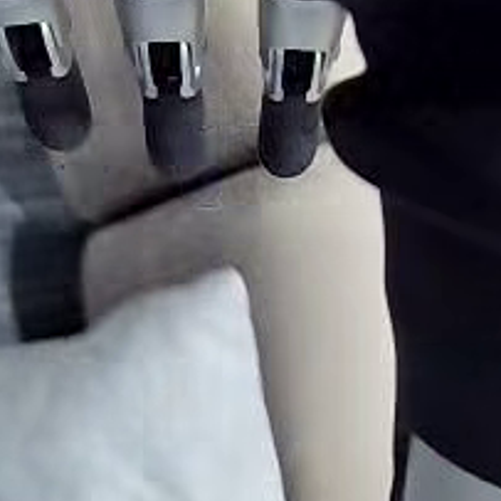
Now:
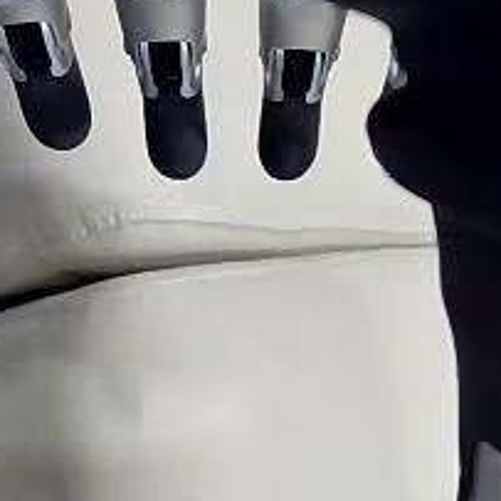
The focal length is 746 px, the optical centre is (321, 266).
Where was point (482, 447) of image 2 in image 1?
on the gripper
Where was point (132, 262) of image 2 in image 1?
hidden
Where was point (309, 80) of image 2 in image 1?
on the gripper
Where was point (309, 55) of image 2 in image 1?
on the gripper
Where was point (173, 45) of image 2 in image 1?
on the gripper
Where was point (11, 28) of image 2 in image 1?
on the gripper
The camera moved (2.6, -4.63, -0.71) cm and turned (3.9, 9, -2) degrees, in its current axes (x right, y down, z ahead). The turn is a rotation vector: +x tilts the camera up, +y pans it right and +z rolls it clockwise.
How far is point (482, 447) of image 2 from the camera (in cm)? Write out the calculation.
Same point in image 1: it moves with the camera, so can't triangulate
Depth ~ 8.0 cm
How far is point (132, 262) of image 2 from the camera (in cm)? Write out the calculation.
Same point in image 1: hidden, so can't triangulate
Depth ~ 34.6 cm
